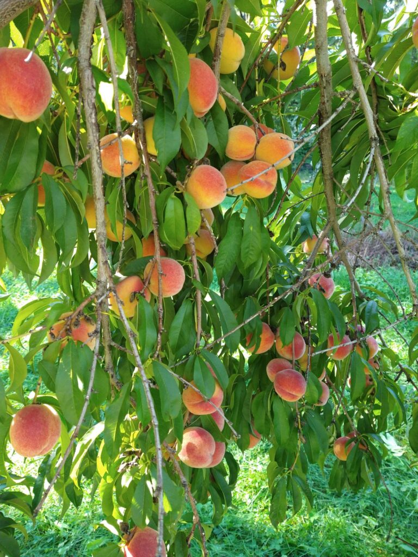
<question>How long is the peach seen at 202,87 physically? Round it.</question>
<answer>Approx. 7 cm</answer>
